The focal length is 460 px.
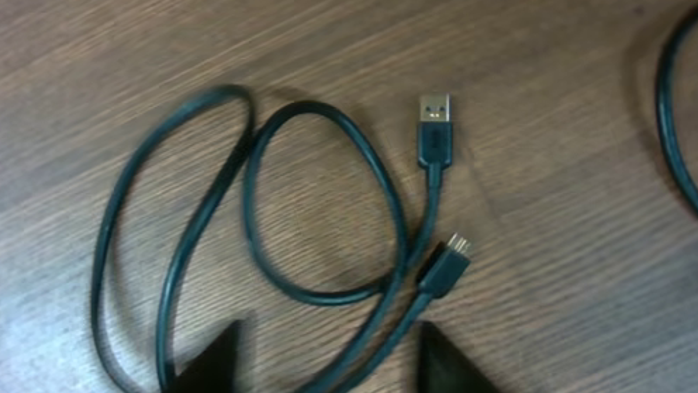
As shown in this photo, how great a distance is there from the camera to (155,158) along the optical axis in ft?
0.696

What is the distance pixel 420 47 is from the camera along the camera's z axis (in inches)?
8.27

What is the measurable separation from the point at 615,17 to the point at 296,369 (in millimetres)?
211

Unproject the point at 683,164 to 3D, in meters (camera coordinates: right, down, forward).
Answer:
(0.138, -0.014, 0.191)

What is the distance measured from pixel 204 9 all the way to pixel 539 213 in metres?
0.184

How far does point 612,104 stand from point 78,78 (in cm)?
25.3

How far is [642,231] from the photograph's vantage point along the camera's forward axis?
0.637 ft

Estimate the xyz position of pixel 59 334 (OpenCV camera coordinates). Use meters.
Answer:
(-0.132, 0.063, 0.205)

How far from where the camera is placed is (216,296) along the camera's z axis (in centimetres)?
20.3

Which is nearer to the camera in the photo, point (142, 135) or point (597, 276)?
point (597, 276)

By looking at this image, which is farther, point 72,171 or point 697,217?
point 72,171

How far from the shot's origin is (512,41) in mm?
208

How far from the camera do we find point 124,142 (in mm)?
214

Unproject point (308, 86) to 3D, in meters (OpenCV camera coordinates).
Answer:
(-0.019, -0.052, 0.211)

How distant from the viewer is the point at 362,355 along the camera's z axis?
0.642 feet

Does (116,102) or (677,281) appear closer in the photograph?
(677,281)

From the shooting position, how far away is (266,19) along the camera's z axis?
0.711 ft

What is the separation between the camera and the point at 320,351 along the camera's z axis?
0.646ft

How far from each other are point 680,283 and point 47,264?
27.8 cm

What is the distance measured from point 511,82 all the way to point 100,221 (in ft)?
0.657

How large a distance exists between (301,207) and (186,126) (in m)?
0.068
